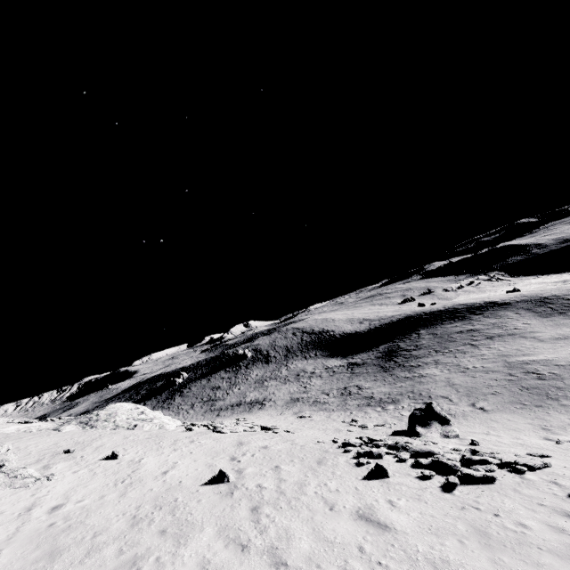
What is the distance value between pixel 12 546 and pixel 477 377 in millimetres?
37885

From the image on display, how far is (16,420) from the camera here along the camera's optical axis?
2802cm

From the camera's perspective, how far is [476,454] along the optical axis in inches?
520

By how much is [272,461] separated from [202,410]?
2280 inches

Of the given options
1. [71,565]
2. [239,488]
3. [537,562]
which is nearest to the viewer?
[537,562]

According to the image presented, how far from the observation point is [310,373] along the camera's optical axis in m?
68.3

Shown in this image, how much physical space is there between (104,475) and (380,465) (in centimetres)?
1287

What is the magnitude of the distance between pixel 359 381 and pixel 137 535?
45.5 m

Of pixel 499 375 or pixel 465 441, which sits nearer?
pixel 465 441

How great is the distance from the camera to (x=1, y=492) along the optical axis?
39.6ft

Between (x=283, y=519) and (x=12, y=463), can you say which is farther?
(x=12, y=463)

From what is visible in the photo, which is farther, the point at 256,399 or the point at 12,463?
the point at 256,399

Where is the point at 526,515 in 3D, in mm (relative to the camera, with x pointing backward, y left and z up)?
(-8453, -7172, -6829)

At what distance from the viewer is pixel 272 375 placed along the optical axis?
76.5 m

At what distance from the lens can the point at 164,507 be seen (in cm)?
1037

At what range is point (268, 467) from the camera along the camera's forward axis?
45.0ft

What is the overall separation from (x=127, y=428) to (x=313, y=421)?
18548 mm

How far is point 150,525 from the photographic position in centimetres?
934

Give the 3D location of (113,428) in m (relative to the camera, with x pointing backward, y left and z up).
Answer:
(-23.95, 14.41, -12.09)

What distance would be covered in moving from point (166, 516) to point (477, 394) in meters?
29.4

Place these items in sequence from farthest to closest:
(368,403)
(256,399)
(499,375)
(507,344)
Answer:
(256,399) > (507,344) > (368,403) > (499,375)

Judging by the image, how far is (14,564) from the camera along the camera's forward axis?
779 centimetres

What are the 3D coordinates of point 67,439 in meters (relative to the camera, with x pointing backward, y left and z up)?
(-20.38, 15.57, -11.05)
